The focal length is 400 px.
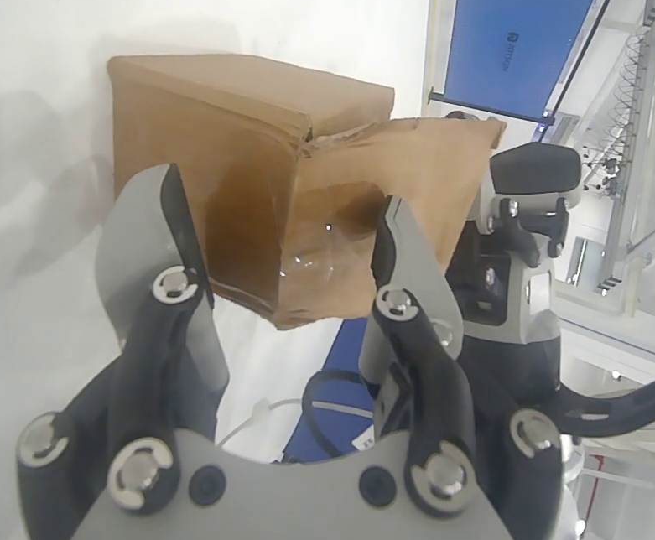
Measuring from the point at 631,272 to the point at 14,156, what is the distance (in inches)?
302.06

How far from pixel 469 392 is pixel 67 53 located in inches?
5.64

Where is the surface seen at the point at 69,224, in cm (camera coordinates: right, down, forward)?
(-9.4, -1.6, 13.8)

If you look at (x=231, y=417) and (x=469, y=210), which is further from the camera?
(x=231, y=417)

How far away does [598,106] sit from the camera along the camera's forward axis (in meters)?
5.53

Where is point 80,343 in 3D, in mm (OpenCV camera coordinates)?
(-105, 32, 167)

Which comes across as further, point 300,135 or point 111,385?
point 300,135

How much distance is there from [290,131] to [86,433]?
81 mm

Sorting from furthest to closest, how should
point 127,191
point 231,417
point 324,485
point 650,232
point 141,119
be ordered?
point 650,232
point 231,417
point 141,119
point 127,191
point 324,485

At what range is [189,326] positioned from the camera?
0.09 meters

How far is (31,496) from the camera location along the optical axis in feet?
0.21

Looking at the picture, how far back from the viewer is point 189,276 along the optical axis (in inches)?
3.61

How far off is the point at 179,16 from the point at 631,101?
688.9 cm

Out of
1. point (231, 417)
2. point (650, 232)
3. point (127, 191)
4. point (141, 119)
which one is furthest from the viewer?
point (650, 232)

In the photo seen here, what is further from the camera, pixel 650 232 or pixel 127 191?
pixel 650 232

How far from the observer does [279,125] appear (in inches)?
4.14

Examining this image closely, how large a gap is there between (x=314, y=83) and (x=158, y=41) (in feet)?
0.21

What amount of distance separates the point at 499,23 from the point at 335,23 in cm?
356.1

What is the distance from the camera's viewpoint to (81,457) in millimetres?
70

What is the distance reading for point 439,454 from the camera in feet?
0.22

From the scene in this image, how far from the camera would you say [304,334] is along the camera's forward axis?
1.680 ft

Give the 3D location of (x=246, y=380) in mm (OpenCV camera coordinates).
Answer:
(-74, 99, 377)

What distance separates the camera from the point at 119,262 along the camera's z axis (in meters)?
0.09
